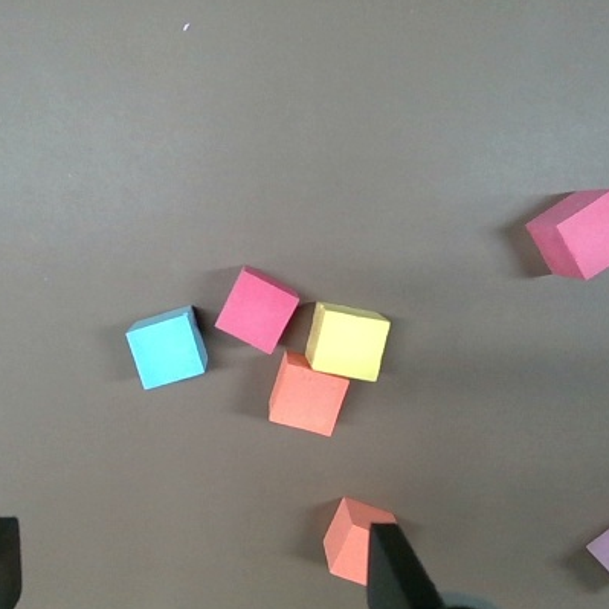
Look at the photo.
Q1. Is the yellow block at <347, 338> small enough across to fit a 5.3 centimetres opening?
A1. No.

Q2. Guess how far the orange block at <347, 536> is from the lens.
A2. 59.8 centimetres.

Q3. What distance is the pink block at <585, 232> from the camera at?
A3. 53.2 centimetres.

